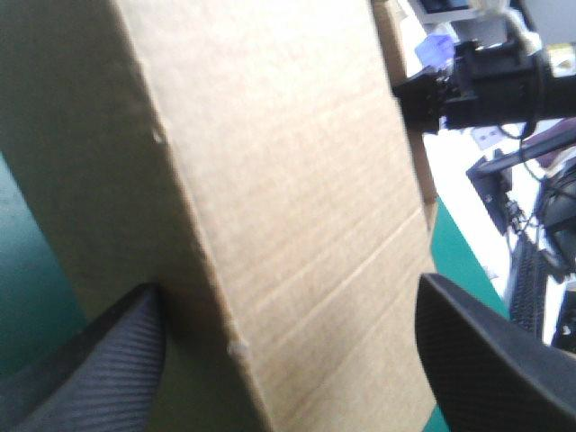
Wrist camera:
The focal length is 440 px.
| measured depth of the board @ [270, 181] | 13.0 centimetres. |
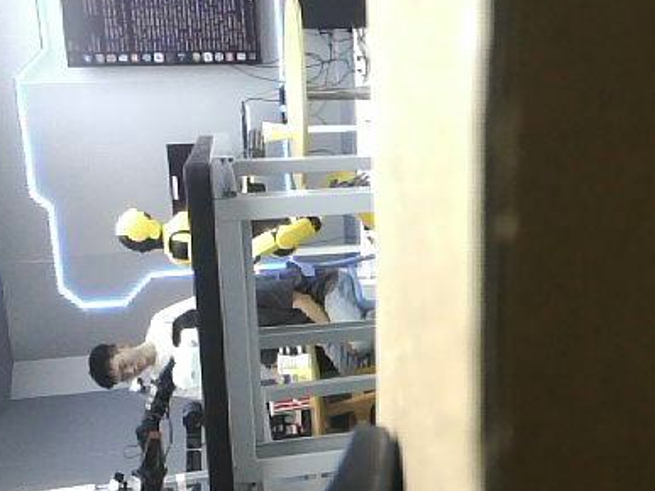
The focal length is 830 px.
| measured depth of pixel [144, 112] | 510.4 centimetres. |
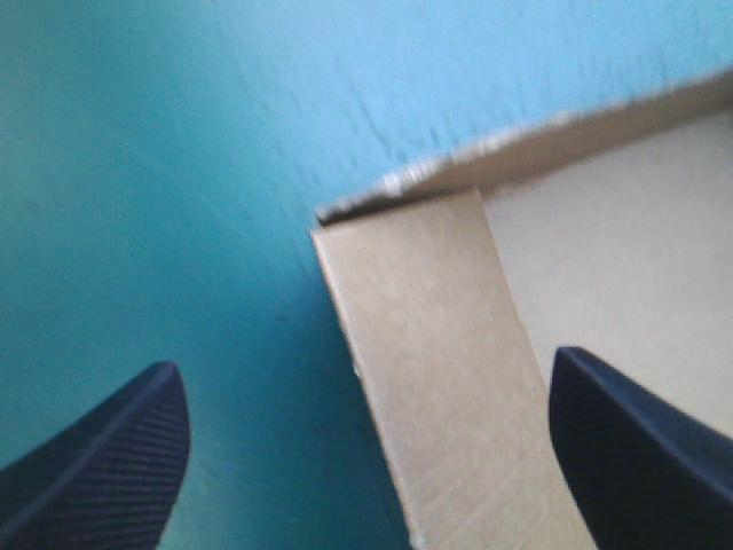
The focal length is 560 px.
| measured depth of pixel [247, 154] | 27.8 centimetres. |
